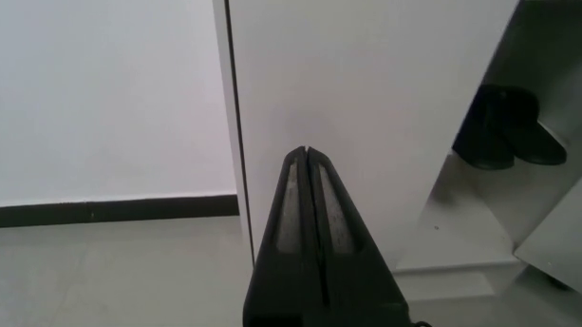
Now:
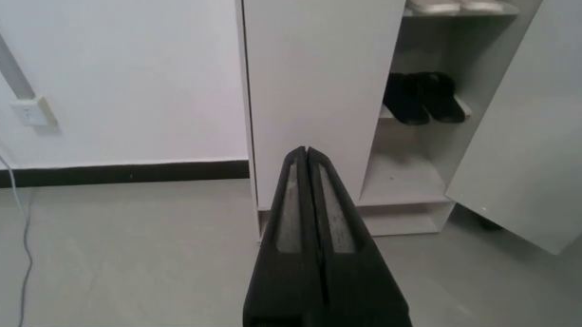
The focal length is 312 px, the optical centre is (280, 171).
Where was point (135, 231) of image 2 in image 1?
[91, 295]
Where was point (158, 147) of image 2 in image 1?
[123, 181]
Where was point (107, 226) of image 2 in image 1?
[55, 287]
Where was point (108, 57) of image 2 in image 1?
[41, 64]
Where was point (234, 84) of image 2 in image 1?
[221, 100]
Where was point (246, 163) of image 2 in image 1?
[235, 196]
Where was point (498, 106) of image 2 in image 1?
out of view
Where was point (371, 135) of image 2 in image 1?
[427, 187]
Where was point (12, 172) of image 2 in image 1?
out of view
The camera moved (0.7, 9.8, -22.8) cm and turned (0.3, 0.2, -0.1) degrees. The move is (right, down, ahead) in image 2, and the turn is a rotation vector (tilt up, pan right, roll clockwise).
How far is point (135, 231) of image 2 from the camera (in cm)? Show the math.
Match in image 1: (91, 295)
Lens distortion: small
Without the rotation = (91, 295) rotated by (-0.3, -0.2, 0.1) degrees = (89, 297)
Disparity in y = 297 - 231 = 66 px
Pixels from centre = 297 - 171 = 126 px
Depth = (focal length * move down - pixels from centre * move ahead) / disparity = (312 * 9.8 - 126 * (-22.8)) / 66 = (3057.6 - (-2872.8)) / 66 = 5930.4 / 66 = 89.9 cm
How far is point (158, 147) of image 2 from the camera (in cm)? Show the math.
Match in image 1: (123, 181)
Lens distortion: small
Without the rotation = (123, 181) rotated by (-0.3, -0.2, 0.1) degrees = (122, 182)
Disparity in x = 122 - 158 = -36 px
Pixels from centre = 122 - 280 = -158 px
Depth = (focal length * move right - pixels from centre * move ahead) / disparity = (312 * 0.7 - (-158) * (-22.8)) / (-36) = (218.4 - 3602.4) / (-36) = -3384 / (-36) = 94.0 cm
